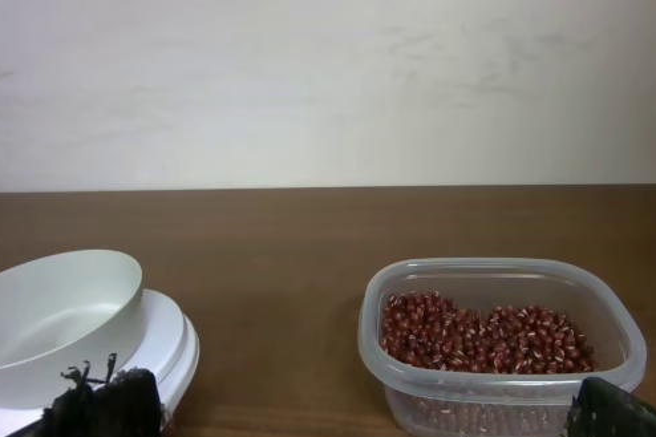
- how far to the white bowl at (45, 318) from the fingertips
[cm]
- 32.8 centimetres.
